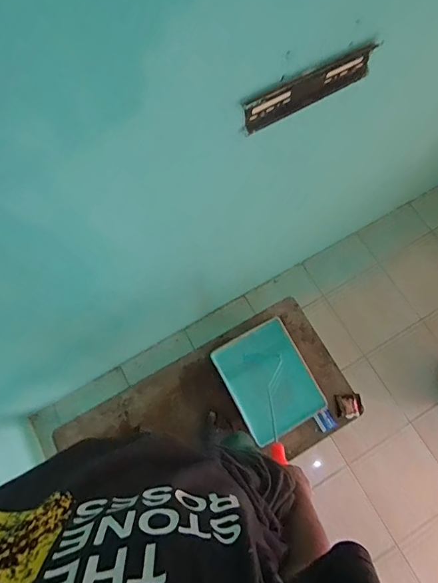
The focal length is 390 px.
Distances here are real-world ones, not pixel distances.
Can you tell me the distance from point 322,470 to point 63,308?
149.3 cm

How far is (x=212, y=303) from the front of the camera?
2.18 metres

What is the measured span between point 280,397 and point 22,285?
93.4cm

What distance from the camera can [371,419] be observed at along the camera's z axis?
2.14 metres

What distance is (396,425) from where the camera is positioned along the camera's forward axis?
6.866ft

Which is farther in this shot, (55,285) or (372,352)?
(372,352)

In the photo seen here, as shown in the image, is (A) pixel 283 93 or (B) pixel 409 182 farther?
(B) pixel 409 182

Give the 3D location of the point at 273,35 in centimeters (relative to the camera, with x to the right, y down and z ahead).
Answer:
(10.3, -48.6, 71.3)

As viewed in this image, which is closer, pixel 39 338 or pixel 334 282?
pixel 39 338

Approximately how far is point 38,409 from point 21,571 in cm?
197.9

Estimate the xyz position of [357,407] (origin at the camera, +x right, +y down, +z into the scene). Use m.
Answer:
(0.489, 0.409, 1.393)

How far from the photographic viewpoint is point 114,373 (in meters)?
2.21

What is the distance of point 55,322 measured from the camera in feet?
5.17

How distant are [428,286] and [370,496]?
3.833ft

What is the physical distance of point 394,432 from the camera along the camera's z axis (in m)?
2.09

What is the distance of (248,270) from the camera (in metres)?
2.11

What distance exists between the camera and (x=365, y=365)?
2.21m

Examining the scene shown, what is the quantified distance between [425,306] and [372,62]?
1365 millimetres

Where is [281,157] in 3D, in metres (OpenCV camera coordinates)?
(0.260, -0.560, 1.596)

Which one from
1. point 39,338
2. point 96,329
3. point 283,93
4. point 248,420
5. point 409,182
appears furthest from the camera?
point 409,182

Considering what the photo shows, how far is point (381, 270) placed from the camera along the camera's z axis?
7.477 ft

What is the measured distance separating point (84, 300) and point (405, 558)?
1.95m

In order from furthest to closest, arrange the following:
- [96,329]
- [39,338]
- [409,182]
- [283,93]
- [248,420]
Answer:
[409,182]
[96,329]
[39,338]
[248,420]
[283,93]
